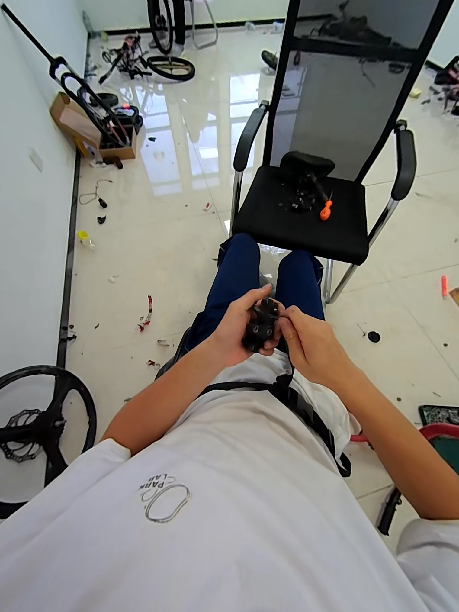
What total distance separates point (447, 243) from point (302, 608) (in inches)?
72.43

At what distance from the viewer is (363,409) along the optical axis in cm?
28.9

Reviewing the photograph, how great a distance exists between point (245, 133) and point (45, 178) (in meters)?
1.224

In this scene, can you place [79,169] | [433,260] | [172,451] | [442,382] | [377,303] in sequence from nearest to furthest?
[172,451] < [442,382] < [377,303] < [433,260] < [79,169]

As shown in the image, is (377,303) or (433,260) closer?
(377,303)

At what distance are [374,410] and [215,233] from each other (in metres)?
1.271

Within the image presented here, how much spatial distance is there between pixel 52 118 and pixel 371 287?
232.3 centimetres

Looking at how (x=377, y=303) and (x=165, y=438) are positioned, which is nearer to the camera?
(x=165, y=438)

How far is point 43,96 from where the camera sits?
4.586ft

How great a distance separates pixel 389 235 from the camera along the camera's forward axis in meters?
1.186

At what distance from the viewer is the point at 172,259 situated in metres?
1.321

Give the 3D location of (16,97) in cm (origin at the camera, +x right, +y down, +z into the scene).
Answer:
(-113.3, -111.0, 115.9)

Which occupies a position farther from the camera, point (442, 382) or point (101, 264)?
point (101, 264)

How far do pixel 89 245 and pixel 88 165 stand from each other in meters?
0.861

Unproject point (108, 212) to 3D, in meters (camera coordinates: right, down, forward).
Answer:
(-0.823, -0.636, 1.481)

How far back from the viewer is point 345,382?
0.948ft

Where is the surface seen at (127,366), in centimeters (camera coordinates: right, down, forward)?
(-47.7, 28.2, 101.9)

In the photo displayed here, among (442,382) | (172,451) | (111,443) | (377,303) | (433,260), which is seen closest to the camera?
(172,451)

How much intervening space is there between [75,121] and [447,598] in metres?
2.598

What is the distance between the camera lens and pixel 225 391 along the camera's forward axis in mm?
368

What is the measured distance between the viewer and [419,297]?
1.158 meters

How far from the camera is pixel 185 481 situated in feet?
0.750

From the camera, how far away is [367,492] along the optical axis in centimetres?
81.0
